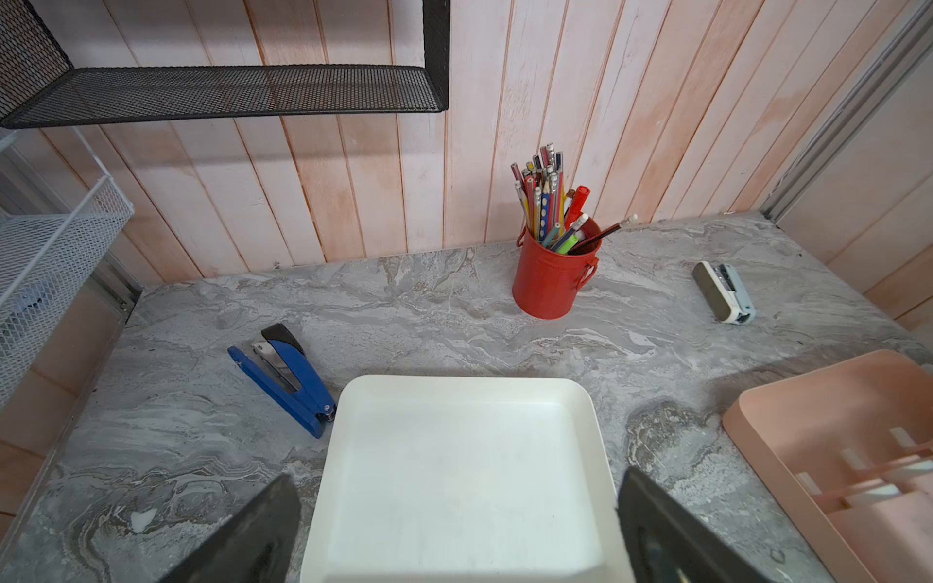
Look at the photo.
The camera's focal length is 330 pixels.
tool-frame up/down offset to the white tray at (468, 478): down 21.1 centimeters
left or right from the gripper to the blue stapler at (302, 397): left
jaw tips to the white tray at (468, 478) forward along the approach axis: 15.4 centimeters
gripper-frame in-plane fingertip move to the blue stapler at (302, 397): left 16.7 centimeters, down 16.0 centimeters
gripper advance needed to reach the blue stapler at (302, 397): 20.7 centimeters
